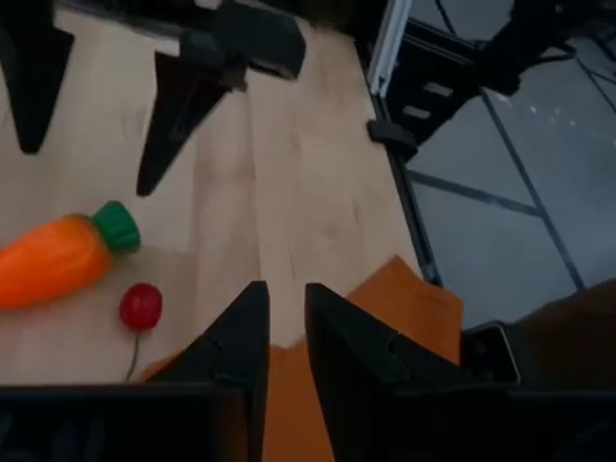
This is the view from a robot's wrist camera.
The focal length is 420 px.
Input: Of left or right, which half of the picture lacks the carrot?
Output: Right
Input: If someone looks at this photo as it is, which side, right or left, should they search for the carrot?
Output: Left
